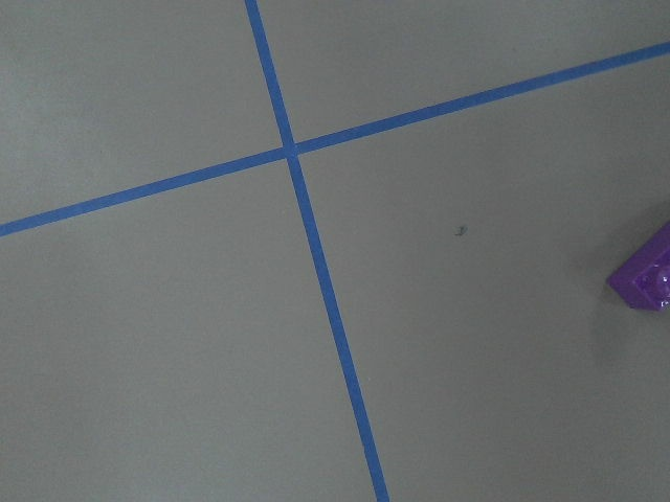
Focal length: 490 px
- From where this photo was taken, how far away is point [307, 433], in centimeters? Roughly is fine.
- 40 centimeters, roughly.
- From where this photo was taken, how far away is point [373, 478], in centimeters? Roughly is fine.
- 40 centimeters, roughly.
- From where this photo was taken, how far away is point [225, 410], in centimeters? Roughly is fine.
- 41 centimeters, roughly.
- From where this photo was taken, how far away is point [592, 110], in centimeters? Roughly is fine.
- 41 centimeters, roughly.
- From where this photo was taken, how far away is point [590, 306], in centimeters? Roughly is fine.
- 40 centimeters, roughly.
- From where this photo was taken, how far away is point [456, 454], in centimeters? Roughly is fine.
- 40 centimeters, roughly.
